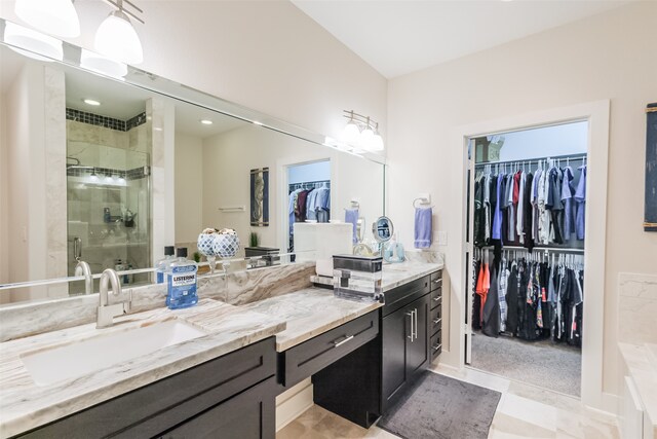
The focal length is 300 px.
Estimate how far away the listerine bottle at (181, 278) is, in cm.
132.5
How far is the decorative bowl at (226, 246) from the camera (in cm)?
157.0
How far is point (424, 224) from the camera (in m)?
2.777
